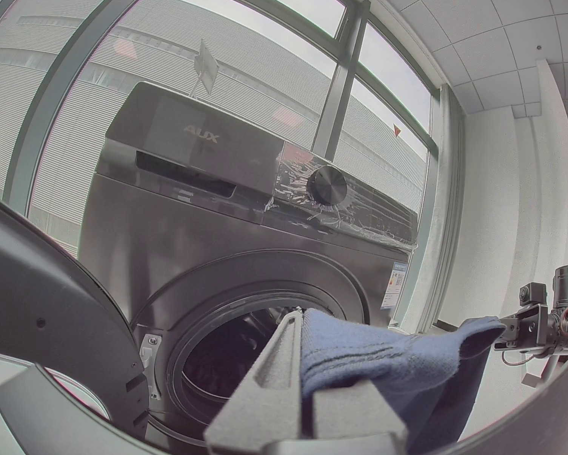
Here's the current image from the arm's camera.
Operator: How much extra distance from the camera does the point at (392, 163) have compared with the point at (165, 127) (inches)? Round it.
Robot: Roughly 51 inches.
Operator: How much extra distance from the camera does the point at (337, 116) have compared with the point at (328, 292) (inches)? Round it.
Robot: Roughly 28 inches.
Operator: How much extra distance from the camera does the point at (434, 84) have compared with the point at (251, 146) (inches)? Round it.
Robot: Roughly 55 inches.
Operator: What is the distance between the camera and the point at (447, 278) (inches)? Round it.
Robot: 70 inches from the camera.
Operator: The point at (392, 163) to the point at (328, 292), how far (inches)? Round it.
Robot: I get 63 inches.
